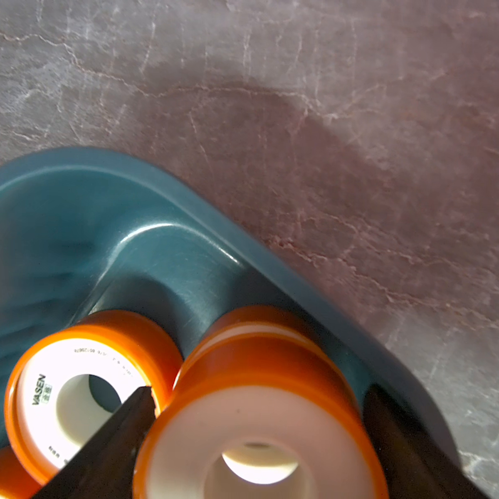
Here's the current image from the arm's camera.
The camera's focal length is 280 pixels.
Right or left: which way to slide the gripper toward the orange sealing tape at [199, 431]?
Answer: Left
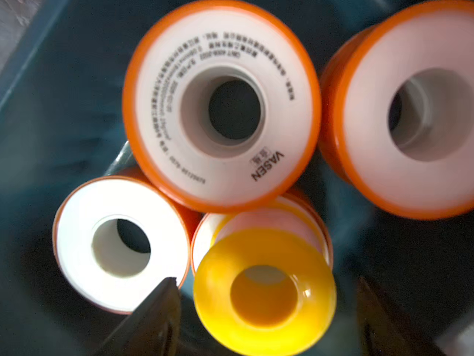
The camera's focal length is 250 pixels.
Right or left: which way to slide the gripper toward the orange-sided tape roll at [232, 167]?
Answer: Left
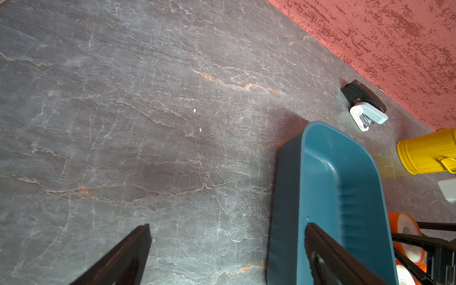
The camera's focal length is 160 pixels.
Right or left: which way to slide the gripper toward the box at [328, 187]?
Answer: Right
